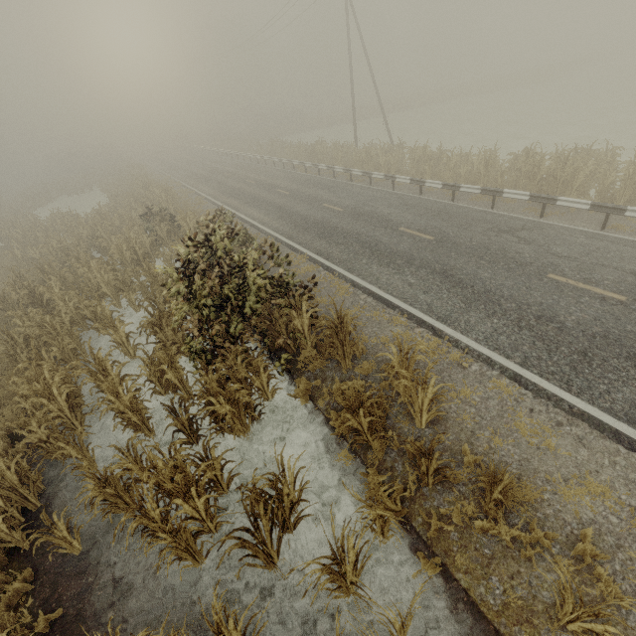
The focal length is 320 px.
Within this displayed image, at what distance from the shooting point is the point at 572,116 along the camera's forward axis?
93.2 feet

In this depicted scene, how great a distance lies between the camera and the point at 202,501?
4.86 m

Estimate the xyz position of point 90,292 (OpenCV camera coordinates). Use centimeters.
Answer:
(-923, -103, 1293)

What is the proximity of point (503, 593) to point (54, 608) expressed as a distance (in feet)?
22.3

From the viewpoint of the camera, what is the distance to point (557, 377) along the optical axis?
6.41 metres

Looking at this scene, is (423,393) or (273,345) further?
(273,345)

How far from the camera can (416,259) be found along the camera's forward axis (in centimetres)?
1096

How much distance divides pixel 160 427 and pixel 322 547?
483 cm

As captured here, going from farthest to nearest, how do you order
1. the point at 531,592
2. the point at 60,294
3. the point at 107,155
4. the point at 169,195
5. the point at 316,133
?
the point at 107,155, the point at 316,133, the point at 169,195, the point at 60,294, the point at 531,592

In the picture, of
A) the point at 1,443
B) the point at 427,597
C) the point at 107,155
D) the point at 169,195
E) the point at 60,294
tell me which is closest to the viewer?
the point at 427,597

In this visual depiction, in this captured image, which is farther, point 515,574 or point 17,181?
point 17,181

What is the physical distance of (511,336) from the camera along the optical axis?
747 cm

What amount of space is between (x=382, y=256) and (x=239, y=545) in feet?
31.8

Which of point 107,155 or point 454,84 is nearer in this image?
point 107,155

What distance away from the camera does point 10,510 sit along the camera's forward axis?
20.1ft

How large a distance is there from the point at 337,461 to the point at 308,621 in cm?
239

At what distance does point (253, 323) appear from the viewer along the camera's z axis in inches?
310

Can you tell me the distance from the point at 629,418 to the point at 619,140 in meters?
24.8

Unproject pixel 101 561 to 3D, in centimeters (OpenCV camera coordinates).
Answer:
(-378, 426, 556)
